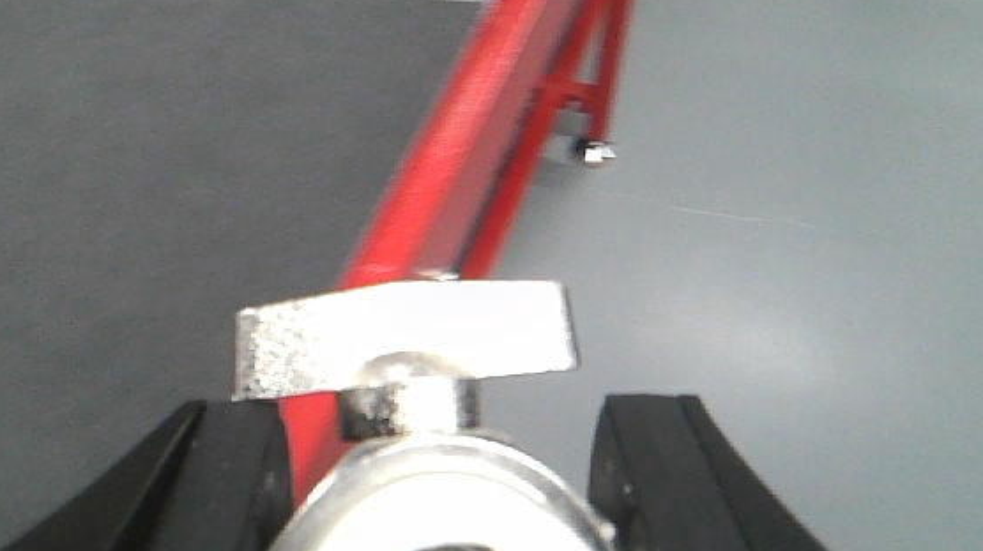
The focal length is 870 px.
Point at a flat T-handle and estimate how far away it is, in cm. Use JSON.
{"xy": [403, 339], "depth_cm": 12.6}
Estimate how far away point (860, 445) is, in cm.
146.0
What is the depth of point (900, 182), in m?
1.76
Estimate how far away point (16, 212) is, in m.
0.55
